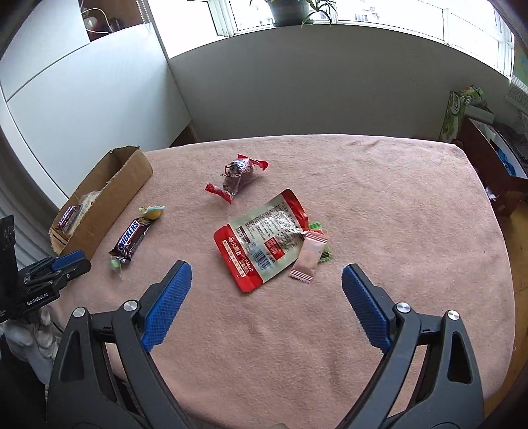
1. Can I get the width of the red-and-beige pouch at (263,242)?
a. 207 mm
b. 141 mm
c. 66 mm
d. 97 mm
d
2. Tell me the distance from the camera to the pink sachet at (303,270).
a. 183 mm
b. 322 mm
a
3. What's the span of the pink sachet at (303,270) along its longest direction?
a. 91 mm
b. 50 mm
b
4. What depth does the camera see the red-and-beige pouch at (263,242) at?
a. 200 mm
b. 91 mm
a
